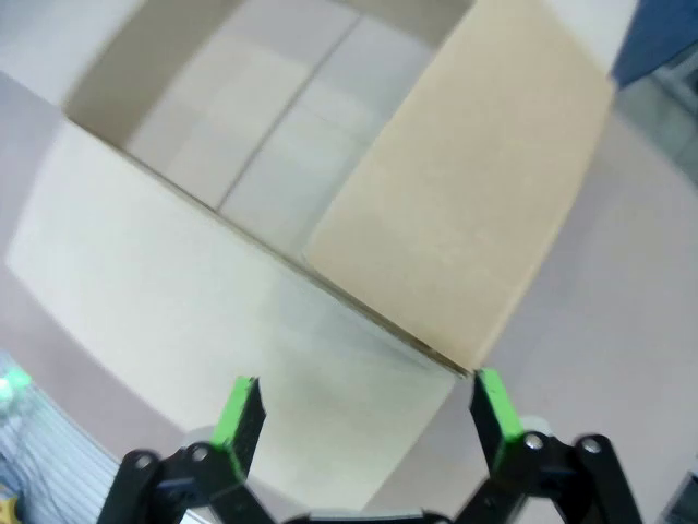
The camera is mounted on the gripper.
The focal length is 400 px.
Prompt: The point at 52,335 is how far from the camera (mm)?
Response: Approximately 328 millimeters.

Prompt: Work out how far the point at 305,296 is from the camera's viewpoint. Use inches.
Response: Depth: 8.9 inches.

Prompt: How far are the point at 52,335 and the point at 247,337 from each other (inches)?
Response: Roughly 10.8 inches.

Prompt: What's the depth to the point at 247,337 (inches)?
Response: Around 8.8 inches.

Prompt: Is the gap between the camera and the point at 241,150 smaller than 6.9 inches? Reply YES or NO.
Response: NO

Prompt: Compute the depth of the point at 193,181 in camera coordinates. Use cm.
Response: It's about 32.9 centimeters away.

